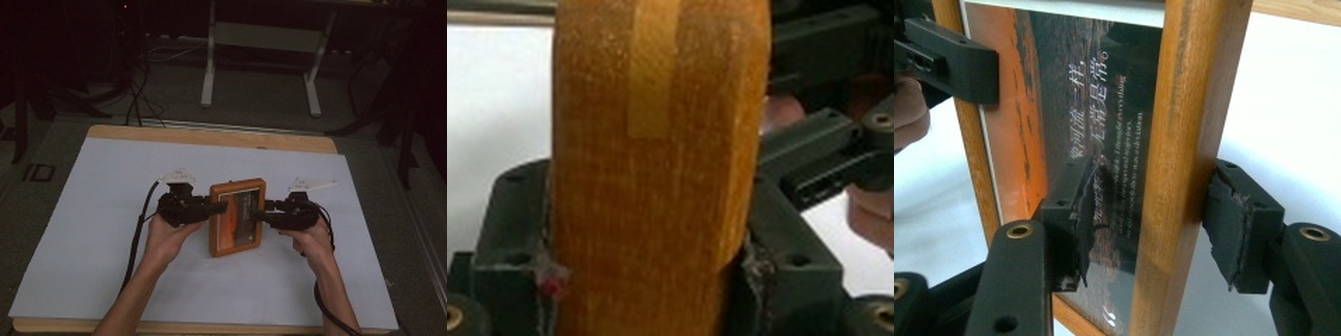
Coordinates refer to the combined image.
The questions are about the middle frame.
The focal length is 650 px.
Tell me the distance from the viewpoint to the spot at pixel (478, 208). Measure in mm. approx. 282 mm
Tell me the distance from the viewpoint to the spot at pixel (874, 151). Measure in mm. approx. 178 mm
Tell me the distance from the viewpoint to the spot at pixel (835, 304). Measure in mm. approx. 80 mm
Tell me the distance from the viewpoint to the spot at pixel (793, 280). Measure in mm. approx. 78 mm
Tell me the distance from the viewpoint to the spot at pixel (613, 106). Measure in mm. approx. 70 mm
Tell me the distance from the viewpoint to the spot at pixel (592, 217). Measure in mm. approx. 76 mm
